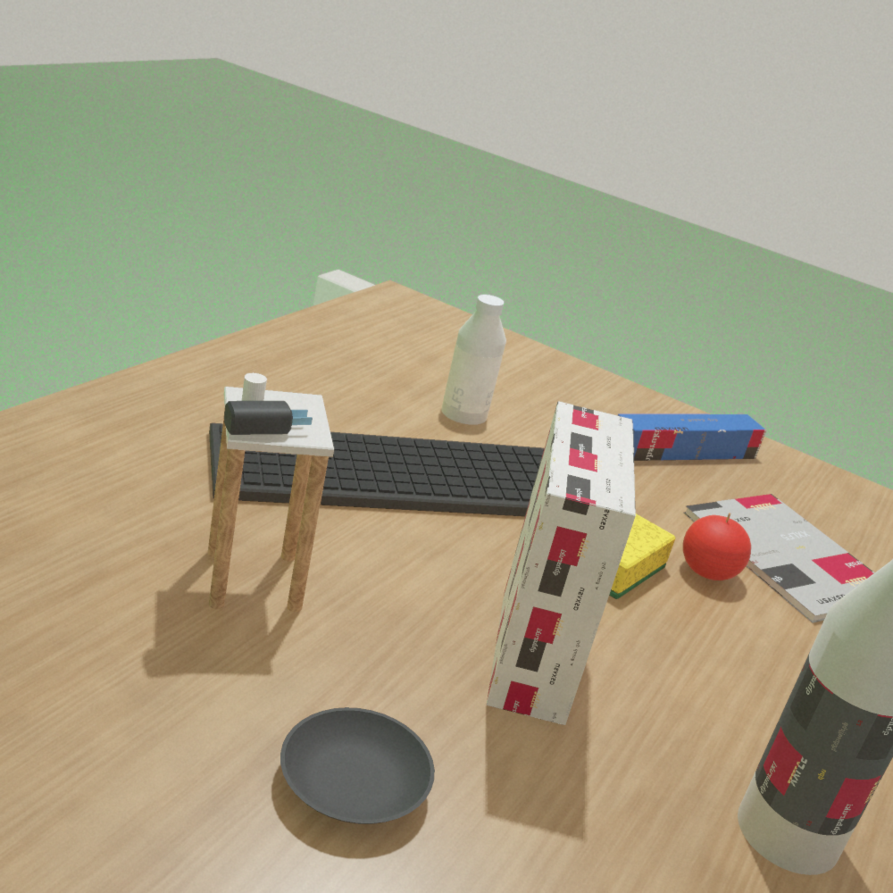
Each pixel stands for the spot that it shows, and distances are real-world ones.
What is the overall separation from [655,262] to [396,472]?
3.857 m

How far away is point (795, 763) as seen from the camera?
74.6 cm

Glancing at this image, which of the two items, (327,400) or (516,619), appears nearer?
(516,619)

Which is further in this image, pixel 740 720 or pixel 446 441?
pixel 446 441

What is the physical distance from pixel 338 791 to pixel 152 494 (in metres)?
0.394

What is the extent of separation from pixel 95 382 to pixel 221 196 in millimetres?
3321

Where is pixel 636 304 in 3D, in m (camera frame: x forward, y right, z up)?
(4.214, 0.732, 0.546)

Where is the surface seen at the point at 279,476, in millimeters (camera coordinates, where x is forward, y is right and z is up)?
(1074, -164, -29)

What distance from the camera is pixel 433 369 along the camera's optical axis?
1.408m

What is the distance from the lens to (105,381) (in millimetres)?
1201

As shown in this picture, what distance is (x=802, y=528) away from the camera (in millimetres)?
1211

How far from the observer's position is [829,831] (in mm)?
753

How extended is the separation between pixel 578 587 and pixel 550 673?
3.26 inches

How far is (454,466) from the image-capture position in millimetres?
1158

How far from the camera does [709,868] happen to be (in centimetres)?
76.0

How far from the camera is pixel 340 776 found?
2.494 ft

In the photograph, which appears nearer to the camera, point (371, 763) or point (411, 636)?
point (371, 763)
